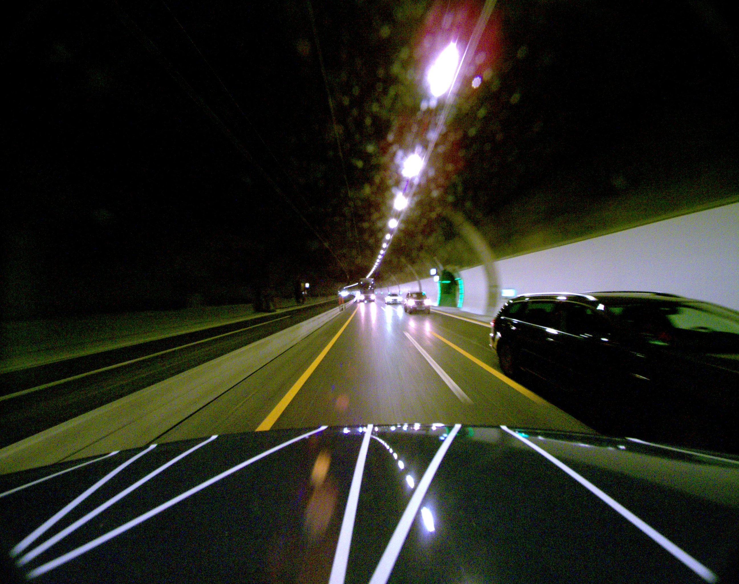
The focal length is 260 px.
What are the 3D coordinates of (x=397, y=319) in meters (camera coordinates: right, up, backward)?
(1.59, -1.50, -15.78)

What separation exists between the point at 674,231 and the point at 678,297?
1.47 m

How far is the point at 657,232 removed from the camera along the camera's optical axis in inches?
237

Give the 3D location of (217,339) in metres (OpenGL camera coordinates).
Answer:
(-5.96, -1.75, -10.11)

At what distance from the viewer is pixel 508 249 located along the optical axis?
12.1 meters

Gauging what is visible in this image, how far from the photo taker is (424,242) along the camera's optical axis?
21851 millimetres

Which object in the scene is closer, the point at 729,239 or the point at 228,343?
the point at 729,239

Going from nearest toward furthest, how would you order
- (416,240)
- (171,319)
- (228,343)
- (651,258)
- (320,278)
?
(651,258)
(228,343)
(171,319)
(416,240)
(320,278)

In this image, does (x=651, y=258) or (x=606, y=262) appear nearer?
(x=651, y=258)

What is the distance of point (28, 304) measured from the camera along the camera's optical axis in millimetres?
7496

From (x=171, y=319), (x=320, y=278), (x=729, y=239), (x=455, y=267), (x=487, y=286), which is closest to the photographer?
(x=729, y=239)

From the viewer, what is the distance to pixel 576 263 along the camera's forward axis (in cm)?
859

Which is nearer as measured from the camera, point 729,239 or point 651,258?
point 729,239

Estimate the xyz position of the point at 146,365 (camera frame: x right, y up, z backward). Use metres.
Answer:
(-5.63, -1.77, -6.52)

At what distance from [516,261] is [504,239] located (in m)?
1.14

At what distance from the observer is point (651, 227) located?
609cm

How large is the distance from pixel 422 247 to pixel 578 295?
50.6 feet

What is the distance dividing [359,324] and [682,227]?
11101 mm

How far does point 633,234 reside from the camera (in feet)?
21.5

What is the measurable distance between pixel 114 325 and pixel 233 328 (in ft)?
14.5

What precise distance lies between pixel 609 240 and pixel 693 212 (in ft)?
6.40

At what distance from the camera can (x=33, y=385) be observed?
207 inches

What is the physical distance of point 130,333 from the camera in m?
10.4
